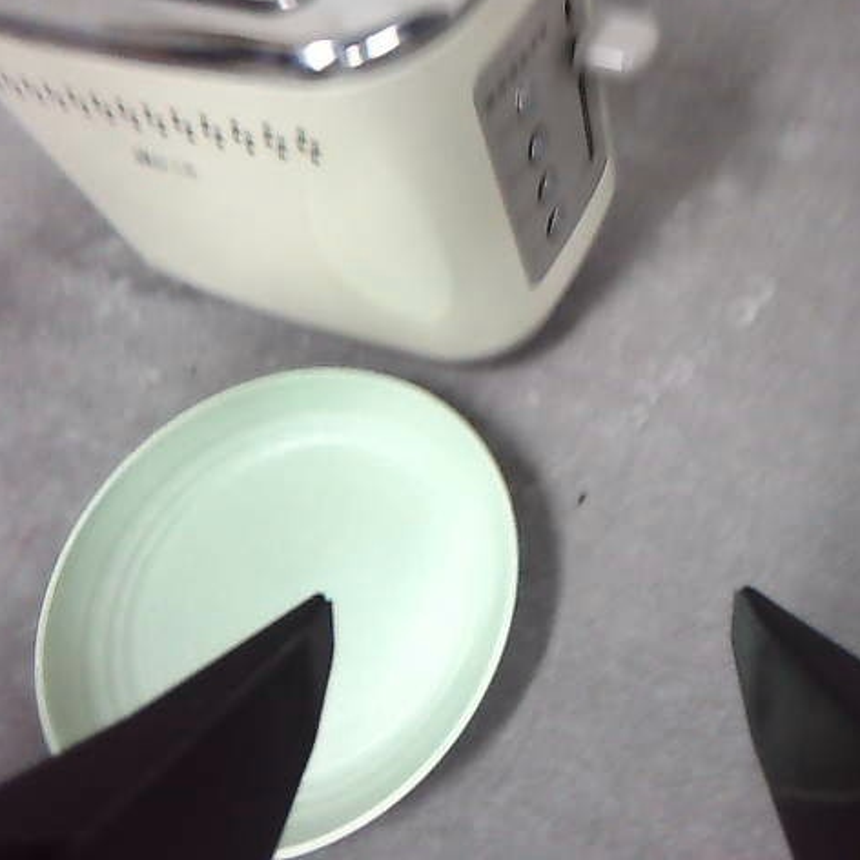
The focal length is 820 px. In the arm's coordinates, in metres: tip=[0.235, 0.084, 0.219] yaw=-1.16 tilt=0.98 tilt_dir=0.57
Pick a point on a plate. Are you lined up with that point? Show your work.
Plate: at (341, 485)
Going straight down, the gripper lands at: (662, 821)
Error right in the picture ~ -0.131 m
Error up in the picture ~ 0.138 m
Picture right, in the arm's axes = (cos(yaw), sin(yaw)) = (cos(-1.16), sin(-1.16)) = (0.399, -0.917)
Picture up, in the arm's axes = (-sin(yaw), cos(yaw)) = (0.917, 0.399)
Move = error right * picture right + error up * picture up = -0.131 * (0.399, -0.917) + 0.138 * (0.917, 0.399) = (0.074, 0.175) m
New position = tip + move = (0.235, 0.084) + (0.074, 0.175) = (0.309, 0.259) m
Distance to move = sqrt(0.074**2 + 0.175**2) = 0.190 m
Lined up (within 0.02 m)? 0.190 >= 0.02, so no
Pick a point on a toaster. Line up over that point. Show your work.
Toaster: at (365, 163)
Going straight down, the gripper lands at: (662, 821)
Error right in the picture ~ -0.068 m
Error up in the picture ~ 0.175 m
Picture right, in the arm's axes = (cos(yaw), sin(yaw)) = (cos(-1.16), sin(-1.16)) = (0.399, -0.917)
Picture up, in the arm's axes = (-sin(yaw), cos(yaw)) = (0.917, 0.399)
Move = error right * picture right + error up * picture up = -0.068 * (0.399, -0.917) + 0.175 * (0.917, 0.399) = (0.133, 0.132) m
New position = tip + move = (0.235, 0.084) + (0.133, 0.132) = (0.368, 0.216) m
Distance to move = sqrt(0.133**2 + 0.132**2) = 0.187 m
Lined up to begin with (within 0.02 m)? 0.187 >= 0.02, so no
